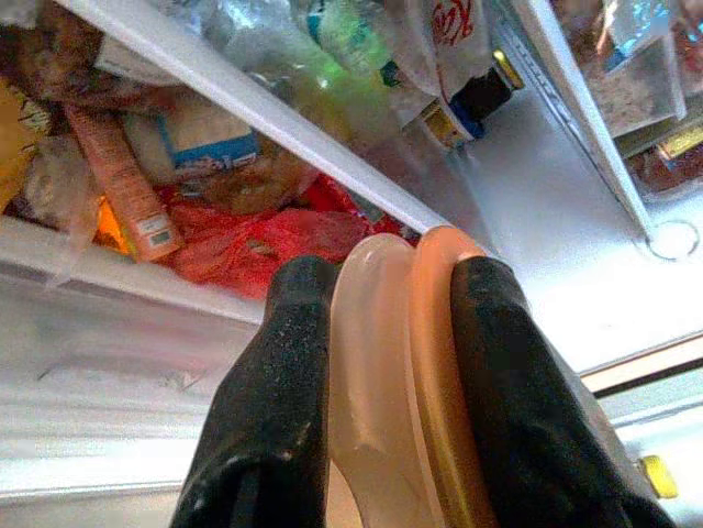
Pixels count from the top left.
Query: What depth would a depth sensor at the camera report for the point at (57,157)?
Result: 342mm.
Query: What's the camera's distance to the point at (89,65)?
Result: 300mm.
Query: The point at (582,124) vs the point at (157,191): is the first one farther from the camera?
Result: Nope.
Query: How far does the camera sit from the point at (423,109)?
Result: 563mm.
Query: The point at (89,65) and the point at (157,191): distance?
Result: 131mm.
